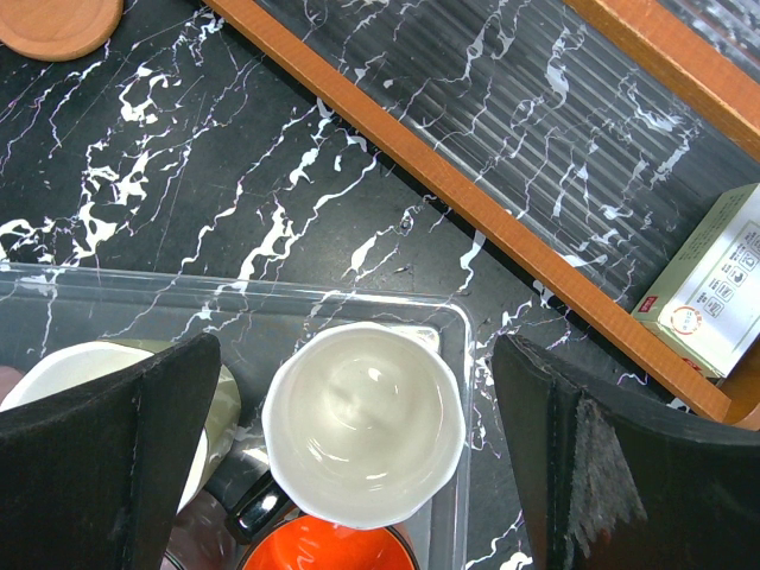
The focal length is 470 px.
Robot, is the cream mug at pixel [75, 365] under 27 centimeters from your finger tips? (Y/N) Y
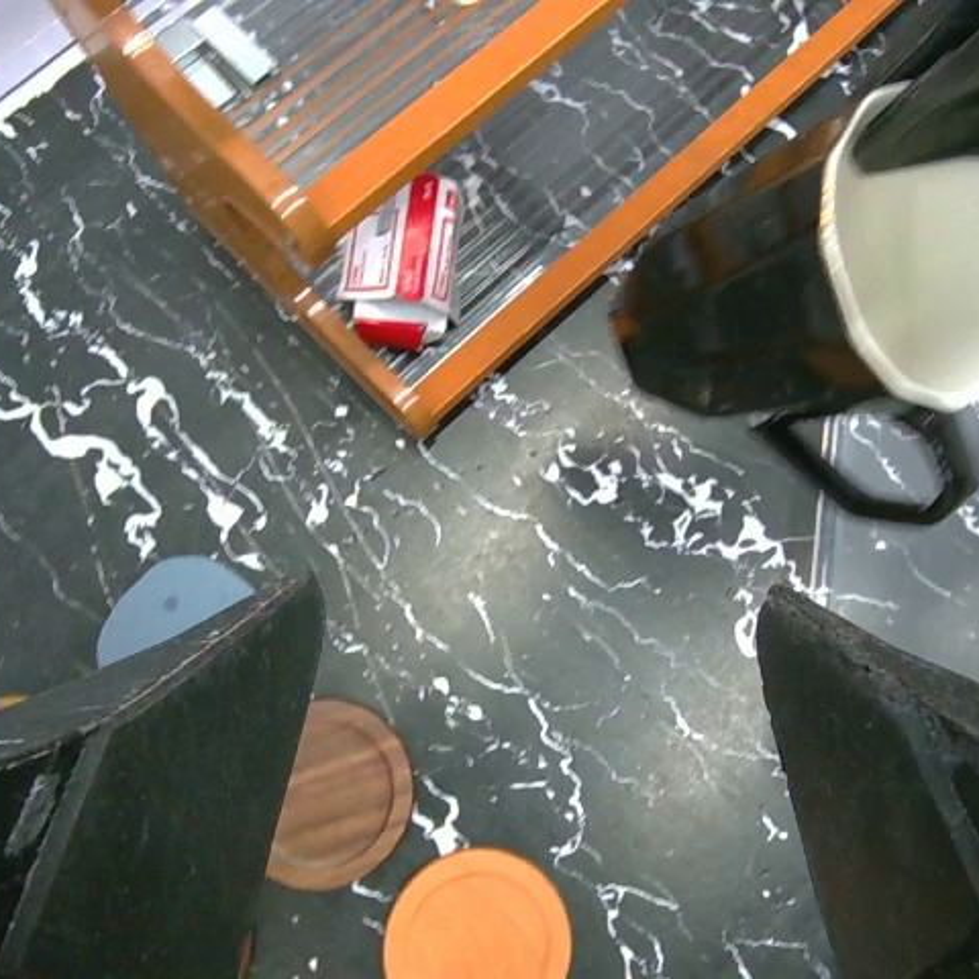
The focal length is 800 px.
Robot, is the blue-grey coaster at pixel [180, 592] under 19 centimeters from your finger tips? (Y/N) N
